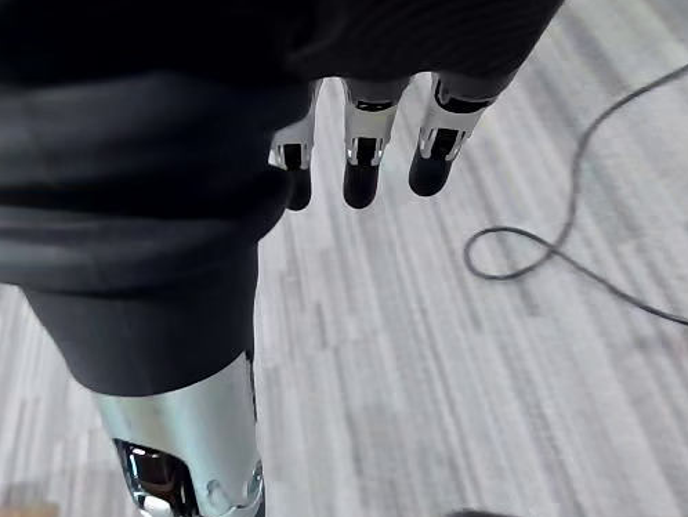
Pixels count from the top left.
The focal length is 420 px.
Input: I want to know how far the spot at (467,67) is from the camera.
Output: Roughly 7.9 cm from the viewpoint.
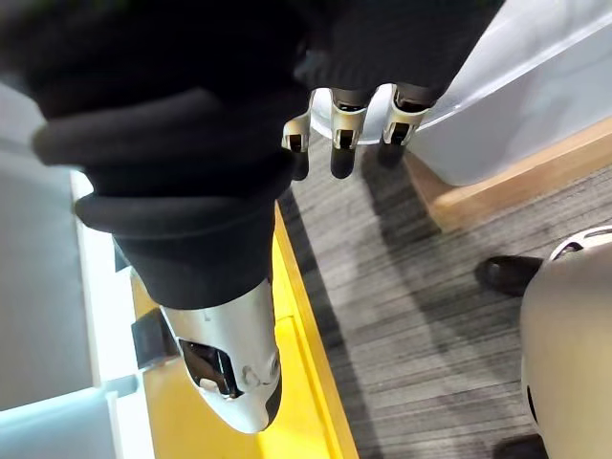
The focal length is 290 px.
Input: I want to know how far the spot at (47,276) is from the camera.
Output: Roughly 89.9 cm from the viewpoint.
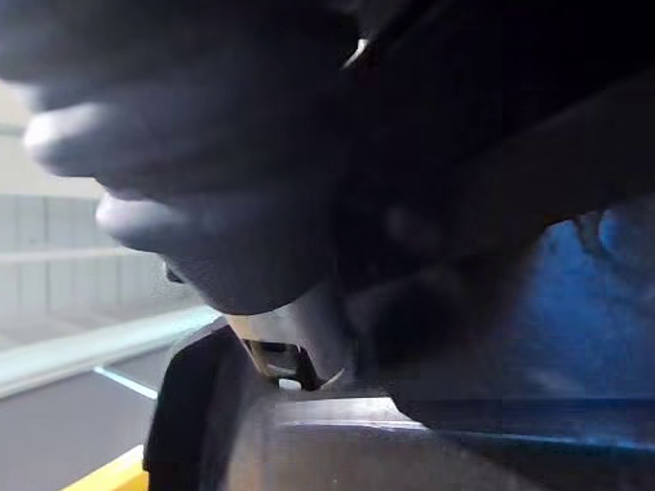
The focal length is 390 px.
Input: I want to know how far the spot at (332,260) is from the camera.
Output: Roughly 8.1 cm from the viewpoint.
